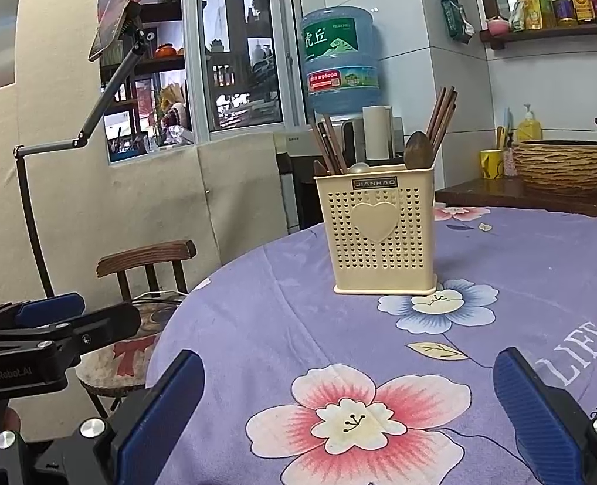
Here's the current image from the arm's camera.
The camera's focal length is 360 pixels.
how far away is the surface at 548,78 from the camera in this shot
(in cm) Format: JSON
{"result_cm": 100.4}
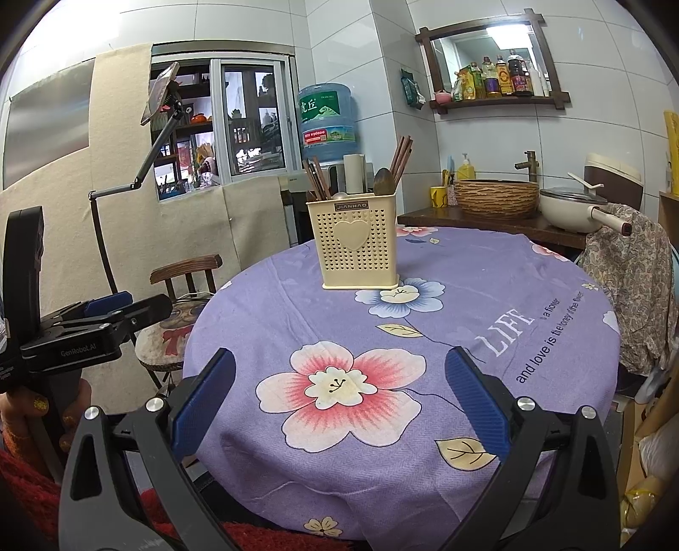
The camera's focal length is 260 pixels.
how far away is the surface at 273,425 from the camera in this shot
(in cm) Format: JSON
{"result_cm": 19.9}
